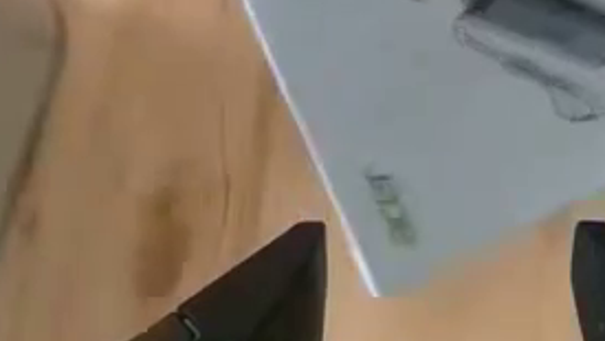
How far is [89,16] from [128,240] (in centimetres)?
7.5

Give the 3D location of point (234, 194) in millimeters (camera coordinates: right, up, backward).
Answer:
(-19, -7, -217)

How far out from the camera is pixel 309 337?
94 mm

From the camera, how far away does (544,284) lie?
181 millimetres

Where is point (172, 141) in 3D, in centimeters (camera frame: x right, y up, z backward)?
(-3.9, 0.9, -22.7)

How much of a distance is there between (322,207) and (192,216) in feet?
0.136

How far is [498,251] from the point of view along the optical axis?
186 mm

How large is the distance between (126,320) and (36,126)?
71 mm

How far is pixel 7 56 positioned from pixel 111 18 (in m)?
0.033

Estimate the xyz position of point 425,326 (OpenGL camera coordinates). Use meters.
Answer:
(0.034, -0.042, -0.193)

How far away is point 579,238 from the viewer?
9.8 centimetres

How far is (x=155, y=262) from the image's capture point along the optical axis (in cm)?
22.6

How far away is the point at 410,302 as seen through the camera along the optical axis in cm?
19.5

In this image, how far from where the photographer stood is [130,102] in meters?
0.234

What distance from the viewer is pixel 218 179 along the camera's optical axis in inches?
8.65

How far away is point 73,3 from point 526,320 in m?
0.175

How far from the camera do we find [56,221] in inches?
9.48

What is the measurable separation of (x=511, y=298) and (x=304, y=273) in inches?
4.36
